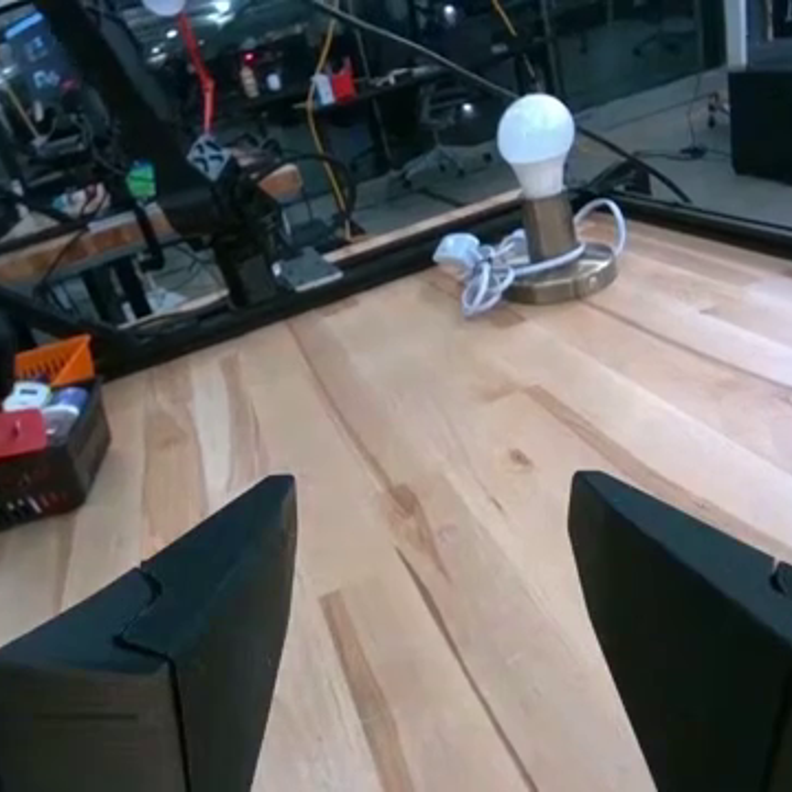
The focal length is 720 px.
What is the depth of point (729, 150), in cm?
364.8
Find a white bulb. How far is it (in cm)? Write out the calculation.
Location: (540, 124)
Edges: (524, 197), (543, 95)
Span in pixels = √((543 − 524)² + (197 − 95)²) = 104 px
Physical span ≈ 8.1 cm
Depth = focal length × physical span / span in pixels = 720 × 8.1 / 104 = 56.1 cm
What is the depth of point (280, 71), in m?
3.757
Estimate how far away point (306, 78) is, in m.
3.780
